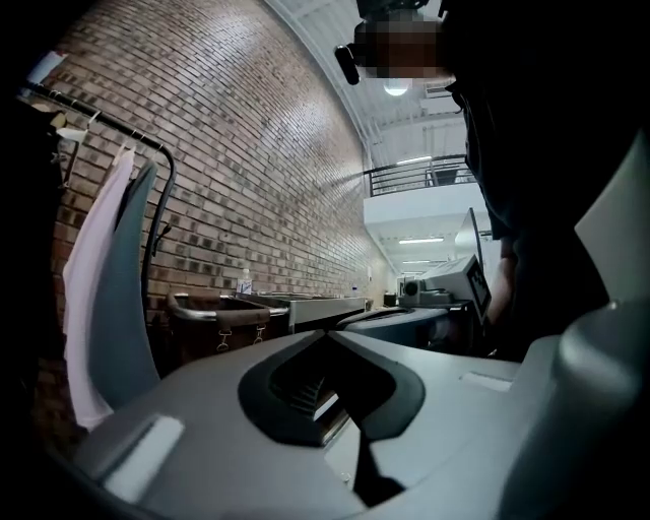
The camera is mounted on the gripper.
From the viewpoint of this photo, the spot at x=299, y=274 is 1.27 metres away.
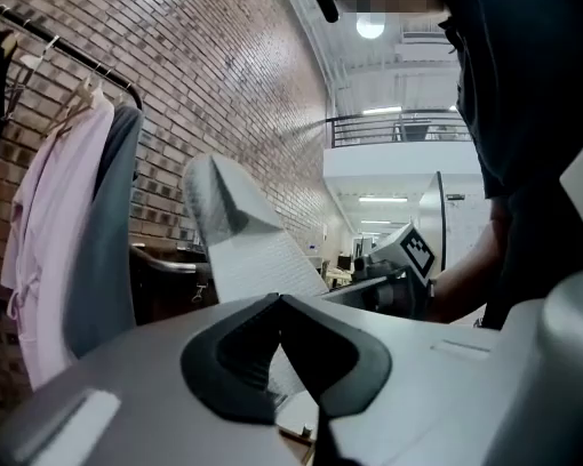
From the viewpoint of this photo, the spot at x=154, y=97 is 0.51 metres away.
